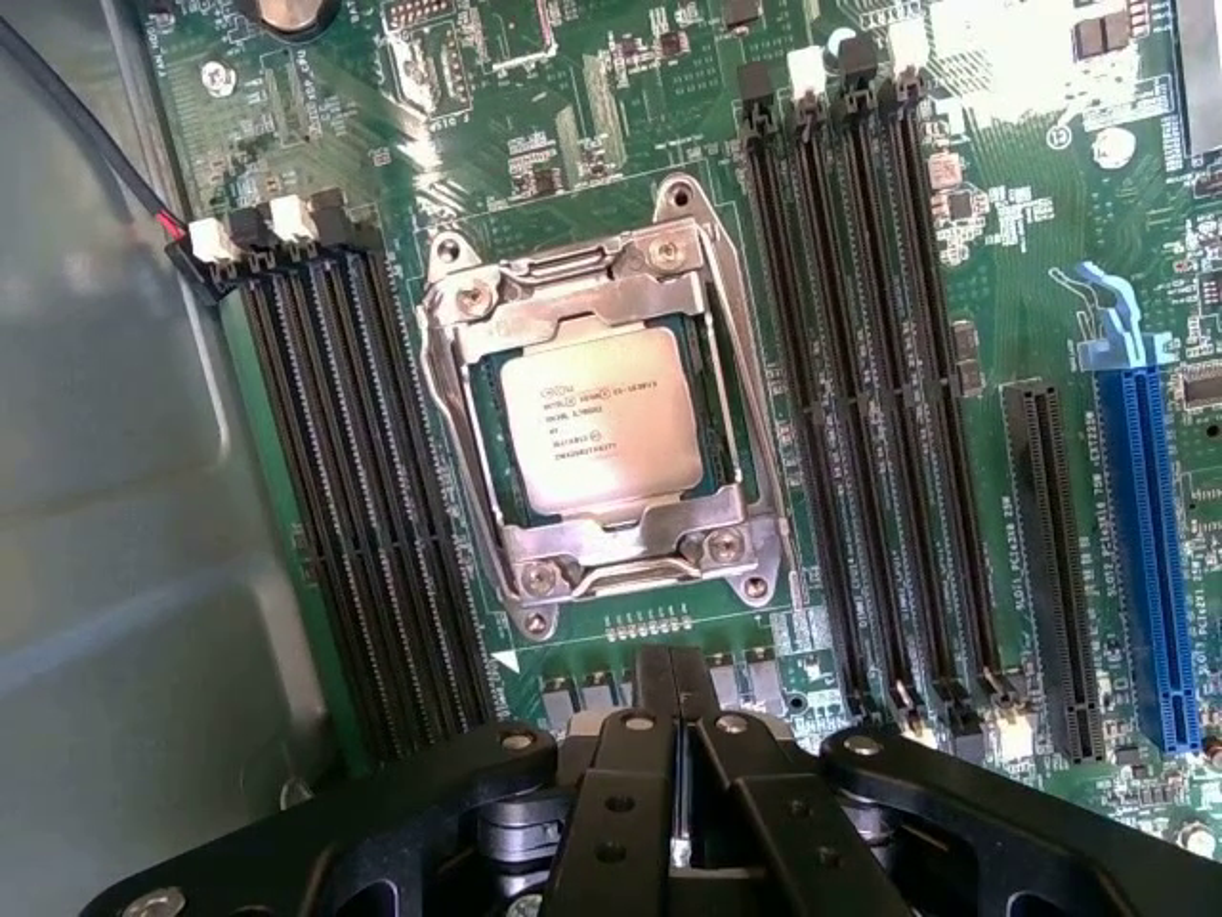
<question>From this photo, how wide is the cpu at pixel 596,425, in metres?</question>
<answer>0.044 m, roughly.</answer>
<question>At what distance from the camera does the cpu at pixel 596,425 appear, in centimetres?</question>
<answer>Depth: 17.7 cm.</answer>
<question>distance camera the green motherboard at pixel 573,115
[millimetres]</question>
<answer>It's 175 mm away.</answer>
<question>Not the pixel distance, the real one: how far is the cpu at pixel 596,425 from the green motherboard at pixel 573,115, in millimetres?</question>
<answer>Straight line: 72 mm.</answer>
